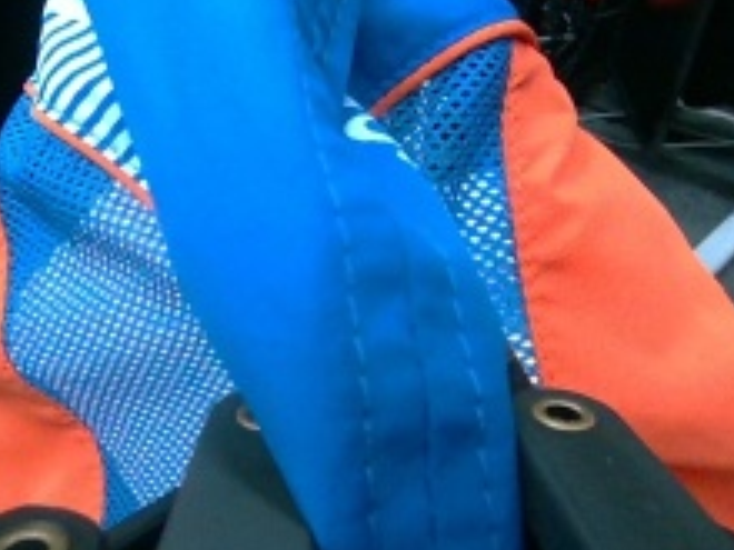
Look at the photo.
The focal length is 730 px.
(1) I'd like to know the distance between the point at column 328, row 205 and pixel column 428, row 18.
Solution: 5.7 centimeters
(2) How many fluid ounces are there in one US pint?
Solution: There are 16 US fluid ounces in one US pint.
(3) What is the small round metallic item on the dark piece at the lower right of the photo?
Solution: A metal eyelet or fastener
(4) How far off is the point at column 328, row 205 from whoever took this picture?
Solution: 6.8 centimeters
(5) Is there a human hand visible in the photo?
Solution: No, there is no human hand visible in the photo.
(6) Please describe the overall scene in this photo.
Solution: A close view shows a fabric item with blue and orange panels, blue mesh sections and a light striped patch, with a broad fold of blue material running down the middle. Dark gripper parts with round metal fittings appear along the bottom edge. The background is dark and indistinct.
